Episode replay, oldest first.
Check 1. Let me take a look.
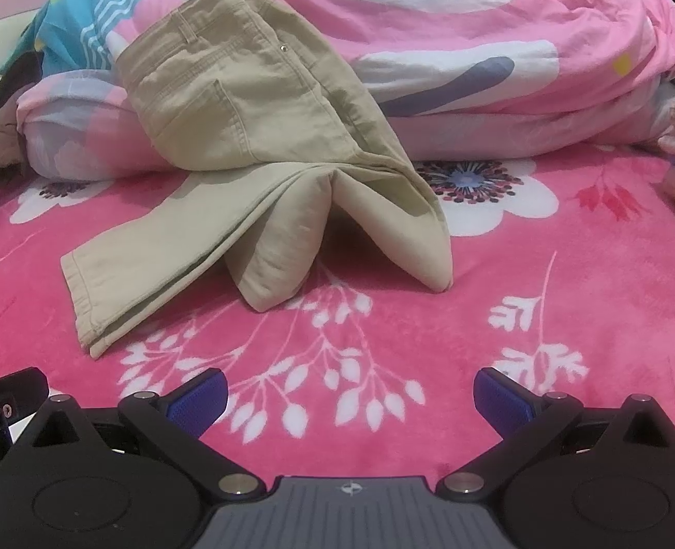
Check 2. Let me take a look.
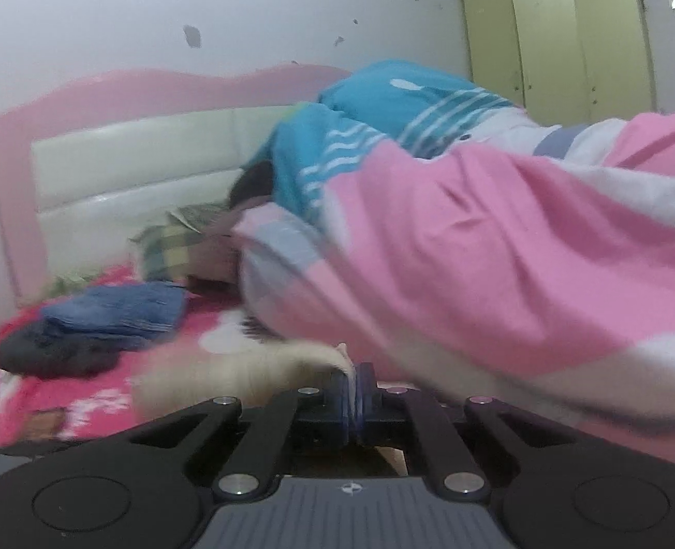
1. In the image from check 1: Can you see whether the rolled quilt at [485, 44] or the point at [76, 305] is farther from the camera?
It's the rolled quilt at [485, 44].
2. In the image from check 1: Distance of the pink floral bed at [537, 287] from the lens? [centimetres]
Approximately 30 cm.
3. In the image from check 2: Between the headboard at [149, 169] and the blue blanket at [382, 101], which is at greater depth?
It would be the headboard.
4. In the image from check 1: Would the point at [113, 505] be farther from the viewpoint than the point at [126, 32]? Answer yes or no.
No
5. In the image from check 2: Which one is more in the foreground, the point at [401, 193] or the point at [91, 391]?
The point at [401, 193] sits closer.
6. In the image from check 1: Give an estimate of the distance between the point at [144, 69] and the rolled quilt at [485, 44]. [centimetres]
The distance is about 41 cm.
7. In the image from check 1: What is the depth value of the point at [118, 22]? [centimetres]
Looks like 40 cm.
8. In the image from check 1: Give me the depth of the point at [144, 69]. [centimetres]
Depth: 35 cm.
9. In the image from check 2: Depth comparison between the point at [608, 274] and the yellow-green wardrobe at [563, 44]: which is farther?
The yellow-green wardrobe at [563, 44], by depth.
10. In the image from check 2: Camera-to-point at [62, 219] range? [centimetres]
I'd say 85 cm.
